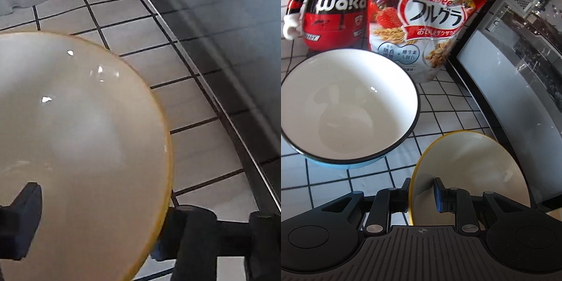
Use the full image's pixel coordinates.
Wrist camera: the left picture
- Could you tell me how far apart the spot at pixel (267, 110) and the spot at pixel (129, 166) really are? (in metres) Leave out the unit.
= 0.072
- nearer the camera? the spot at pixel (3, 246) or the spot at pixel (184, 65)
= spot at pixel (3, 246)
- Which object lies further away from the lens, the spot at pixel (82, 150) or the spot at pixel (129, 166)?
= spot at pixel (82, 150)
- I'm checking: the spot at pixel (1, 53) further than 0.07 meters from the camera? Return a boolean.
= True
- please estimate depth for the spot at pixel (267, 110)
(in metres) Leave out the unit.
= 0.153
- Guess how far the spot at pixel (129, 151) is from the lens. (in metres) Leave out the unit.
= 0.127
